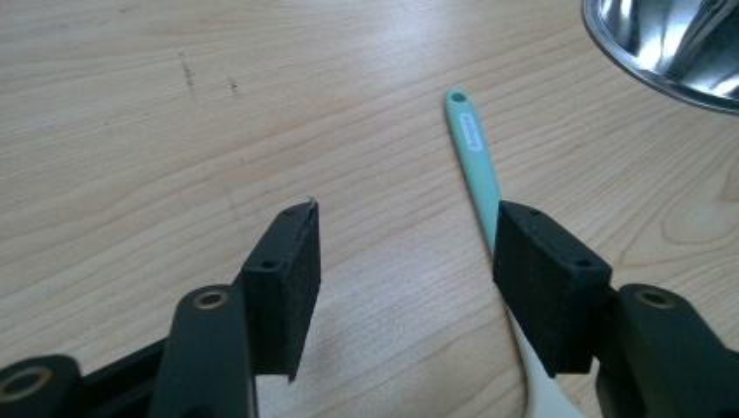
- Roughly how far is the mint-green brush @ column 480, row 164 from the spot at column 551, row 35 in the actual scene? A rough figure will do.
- 0.13 m
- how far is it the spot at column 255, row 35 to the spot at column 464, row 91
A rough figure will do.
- 0.13 m
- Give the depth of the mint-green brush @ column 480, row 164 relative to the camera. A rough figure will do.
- 0.17 m
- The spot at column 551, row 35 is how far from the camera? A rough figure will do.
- 0.24 m
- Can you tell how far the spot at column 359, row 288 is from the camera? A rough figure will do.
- 0.15 m
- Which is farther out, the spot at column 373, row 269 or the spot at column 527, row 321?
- the spot at column 373, row 269
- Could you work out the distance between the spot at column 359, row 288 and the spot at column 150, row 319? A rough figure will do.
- 0.08 m
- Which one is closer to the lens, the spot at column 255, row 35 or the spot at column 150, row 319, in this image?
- the spot at column 150, row 319
